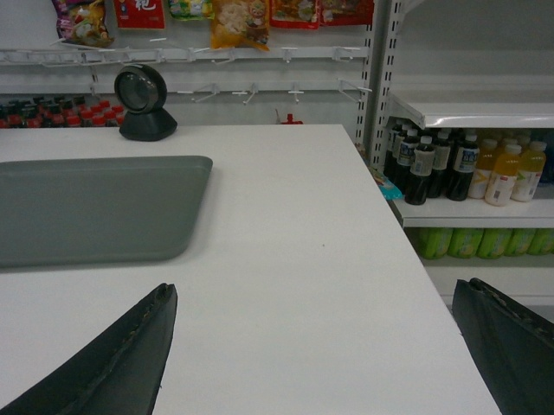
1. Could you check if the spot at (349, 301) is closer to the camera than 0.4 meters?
Yes.
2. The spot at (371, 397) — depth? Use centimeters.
The camera is 23.0 centimeters from the spot at (371, 397).
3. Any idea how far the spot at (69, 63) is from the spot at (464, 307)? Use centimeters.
Close to 133.7 centimeters.
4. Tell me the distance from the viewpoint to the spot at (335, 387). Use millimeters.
Approximately 236 millimeters.
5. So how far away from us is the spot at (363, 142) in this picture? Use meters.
I'd estimate 1.275 meters.
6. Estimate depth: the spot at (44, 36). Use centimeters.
Estimated at 106.5 centimeters.
